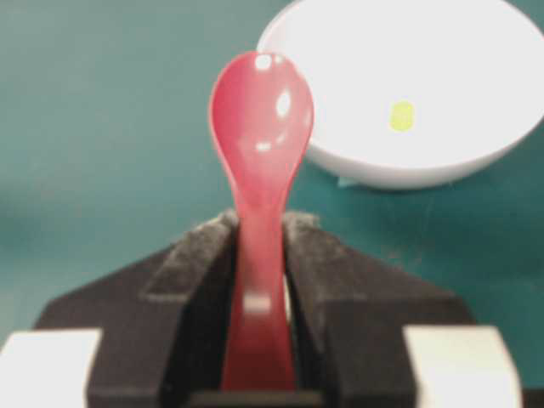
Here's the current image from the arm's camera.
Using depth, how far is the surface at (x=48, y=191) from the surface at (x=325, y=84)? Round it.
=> roughly 19 centimetres
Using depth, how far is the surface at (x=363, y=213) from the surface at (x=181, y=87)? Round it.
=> roughly 17 centimetres
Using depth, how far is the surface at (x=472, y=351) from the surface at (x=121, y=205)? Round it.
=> roughly 29 centimetres
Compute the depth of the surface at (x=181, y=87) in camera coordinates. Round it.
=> roughly 40 centimetres
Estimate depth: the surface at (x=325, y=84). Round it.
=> roughly 36 centimetres
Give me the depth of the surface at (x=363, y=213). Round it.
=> roughly 32 centimetres
